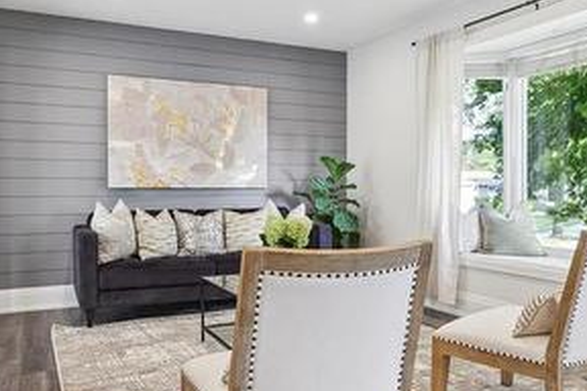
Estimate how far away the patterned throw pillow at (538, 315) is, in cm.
226.6
